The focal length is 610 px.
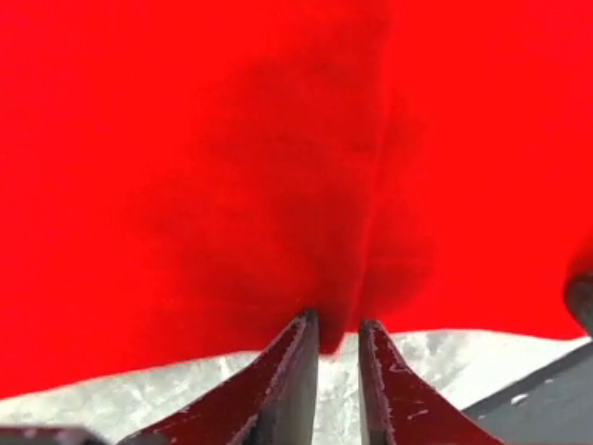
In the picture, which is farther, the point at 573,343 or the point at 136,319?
the point at 573,343

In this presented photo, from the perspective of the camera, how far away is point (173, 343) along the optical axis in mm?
140

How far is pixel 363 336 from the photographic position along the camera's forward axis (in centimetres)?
12.8

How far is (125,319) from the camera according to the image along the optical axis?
5.25 inches

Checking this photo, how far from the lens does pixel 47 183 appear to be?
0.118 metres

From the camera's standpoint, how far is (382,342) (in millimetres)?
121

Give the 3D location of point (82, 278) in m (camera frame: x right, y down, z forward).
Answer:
(-0.043, 0.012, 0.127)

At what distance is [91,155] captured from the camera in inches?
4.67

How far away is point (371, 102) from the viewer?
5.21 inches

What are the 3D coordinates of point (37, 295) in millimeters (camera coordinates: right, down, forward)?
(-51, 15, 126)

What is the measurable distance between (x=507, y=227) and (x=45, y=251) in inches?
4.48

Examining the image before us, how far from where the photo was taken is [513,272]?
0.169m

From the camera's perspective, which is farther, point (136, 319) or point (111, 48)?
point (136, 319)

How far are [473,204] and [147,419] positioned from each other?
0.334 ft

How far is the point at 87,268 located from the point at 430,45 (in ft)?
0.284

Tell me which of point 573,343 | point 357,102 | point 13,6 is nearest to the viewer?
point 13,6

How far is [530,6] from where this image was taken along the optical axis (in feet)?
0.454

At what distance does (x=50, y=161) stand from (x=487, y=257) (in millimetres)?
111

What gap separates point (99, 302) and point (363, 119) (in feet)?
0.224

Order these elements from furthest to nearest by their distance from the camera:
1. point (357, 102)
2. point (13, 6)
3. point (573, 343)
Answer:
1. point (573, 343)
2. point (357, 102)
3. point (13, 6)

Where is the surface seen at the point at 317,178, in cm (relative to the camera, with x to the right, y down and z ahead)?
(0.5, -1.0, 13.5)
